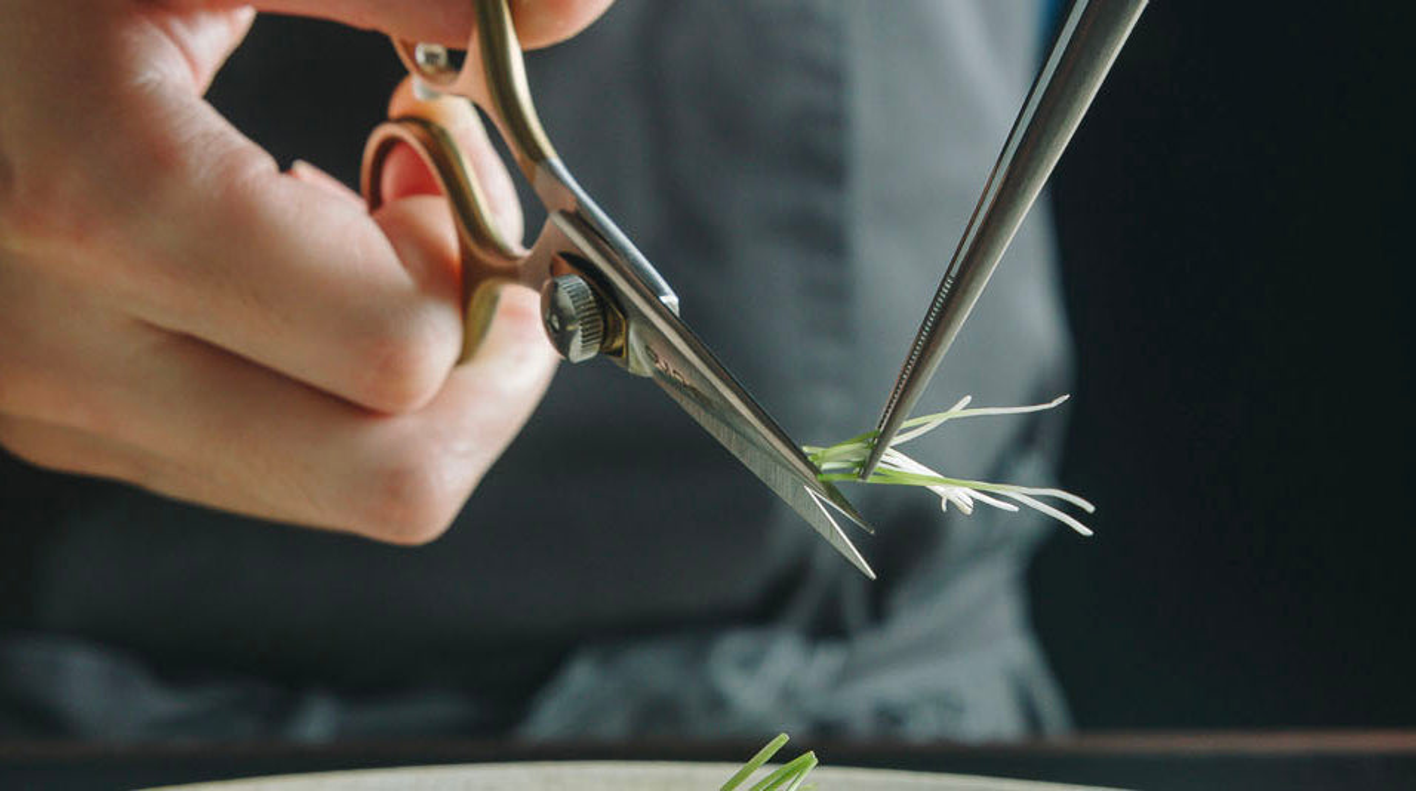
(1) Distance of the scissors blade at (702, 376) from the lens? Don't use digits.
Solution: Thirty centimetres.
(2) Length of the straight line joining the scissors pivot screw at (572, 317) and pixel (168, 399)? Don't use digits.
Solution: Thirteen centimetres.
(3) From the viewpoint of this shot, is the scissors pivot screw under 20 centimetres away? Yes or no?
Solution: No.
(4) Which is nearer to us in this shot, pixel (486, 34) or pixel (371, 516)?
Solution: Pixel (486, 34).
(5) Pixel (168, 399) — depth? Don't use digits.
Solution: Forty centimetres.
